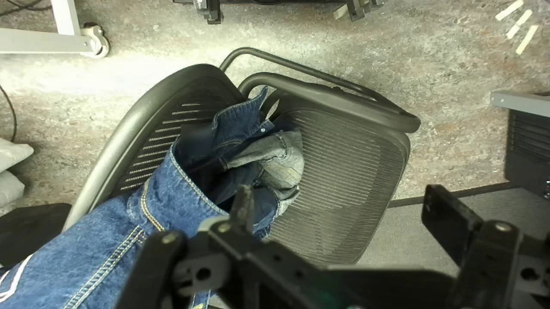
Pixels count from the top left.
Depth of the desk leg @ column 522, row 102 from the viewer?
Roughly 111.8 centimeters.
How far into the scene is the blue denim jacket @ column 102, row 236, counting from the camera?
31.0 centimeters.
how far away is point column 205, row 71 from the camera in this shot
It's about 35.0 centimeters away.
